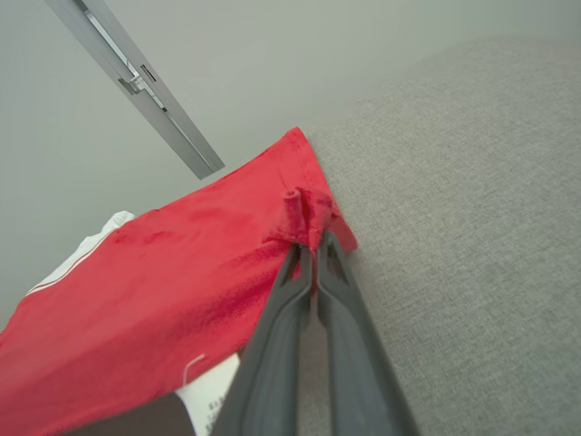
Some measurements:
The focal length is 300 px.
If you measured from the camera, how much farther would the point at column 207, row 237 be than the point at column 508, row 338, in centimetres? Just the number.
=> 14.4
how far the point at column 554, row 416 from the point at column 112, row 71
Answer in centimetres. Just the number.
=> 74.7
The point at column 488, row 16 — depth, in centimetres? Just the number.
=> 60.4
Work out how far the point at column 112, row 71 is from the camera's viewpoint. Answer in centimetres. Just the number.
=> 58.1
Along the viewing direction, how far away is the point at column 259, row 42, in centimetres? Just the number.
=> 58.4
